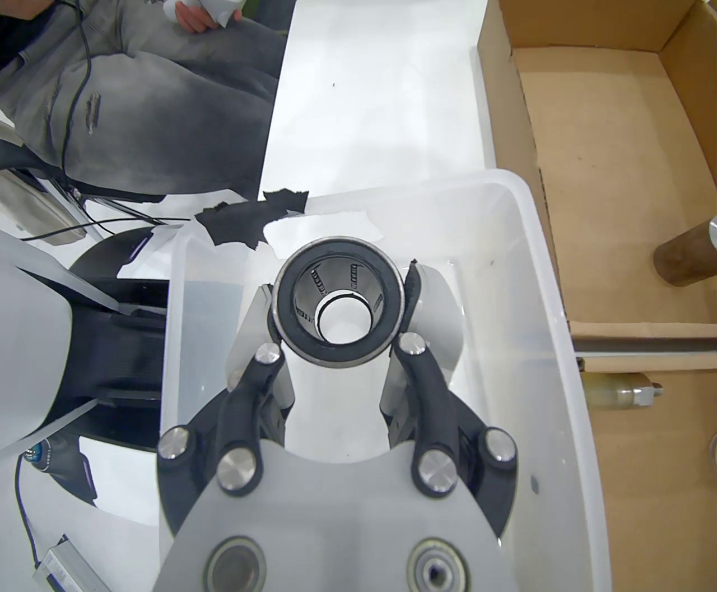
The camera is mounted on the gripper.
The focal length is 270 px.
What's the range from the camera to the box wall at pixel (504, 111) (mm)? About 211 millimetres from the camera.
What is the distance between point (177, 64) and the box wall at pixel (504, 111), measured point to point (mm)? Around 502 millimetres, point to point.
What is the distance between the cylindrical metal bearing at pixel (336, 250) and point (478, 60), measured point to point (mm)? Approximately 320 millimetres.
